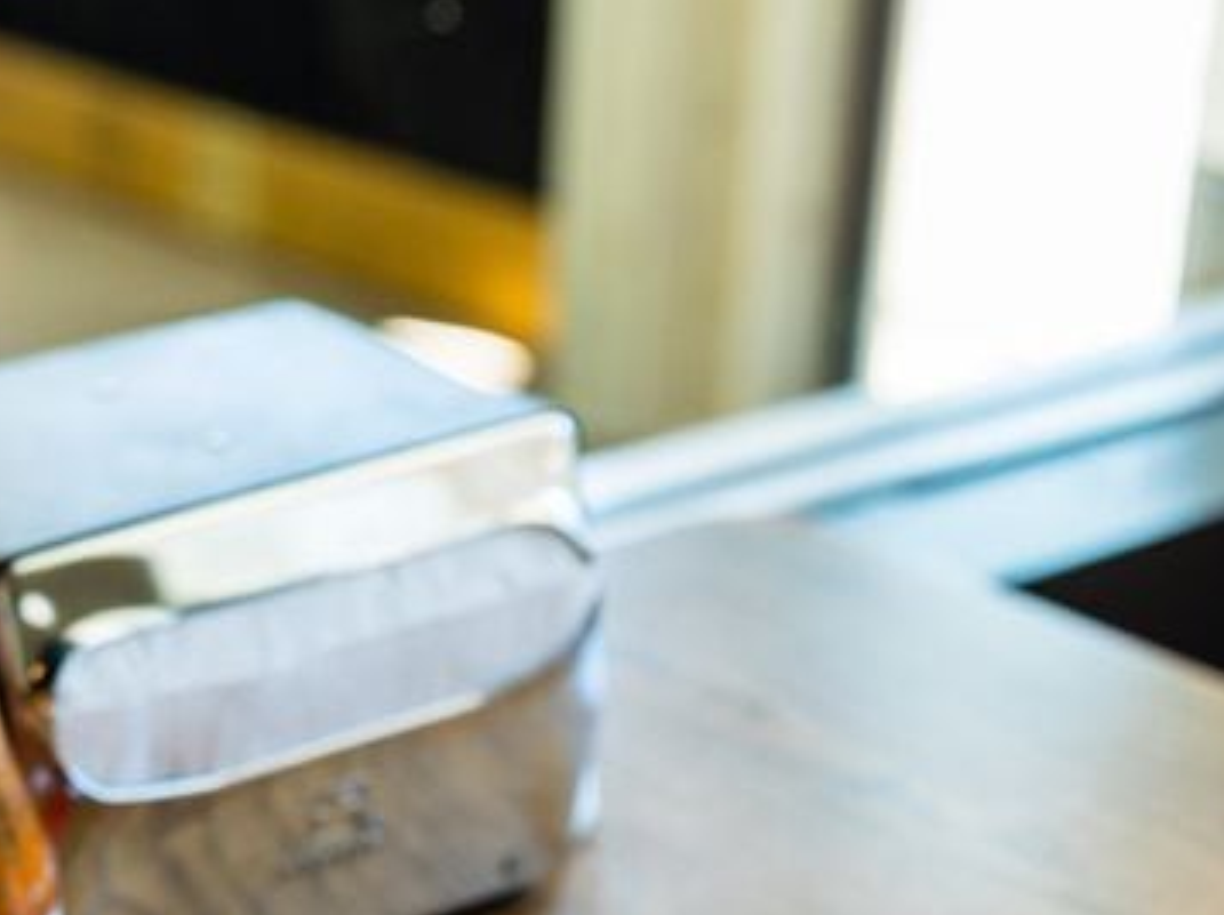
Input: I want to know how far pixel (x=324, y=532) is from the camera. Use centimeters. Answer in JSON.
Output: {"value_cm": 110.6}
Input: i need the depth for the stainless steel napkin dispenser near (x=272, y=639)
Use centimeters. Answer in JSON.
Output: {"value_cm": 110.2}
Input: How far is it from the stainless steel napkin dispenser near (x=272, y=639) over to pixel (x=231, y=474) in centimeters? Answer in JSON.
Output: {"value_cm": 4.0}
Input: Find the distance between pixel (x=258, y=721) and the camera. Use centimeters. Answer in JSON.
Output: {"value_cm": 111.0}
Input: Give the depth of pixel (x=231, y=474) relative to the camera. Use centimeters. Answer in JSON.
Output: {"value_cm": 110.7}
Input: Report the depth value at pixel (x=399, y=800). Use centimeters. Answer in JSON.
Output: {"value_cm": 115.5}
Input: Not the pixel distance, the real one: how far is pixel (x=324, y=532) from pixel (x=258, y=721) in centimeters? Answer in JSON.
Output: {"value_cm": 4.6}
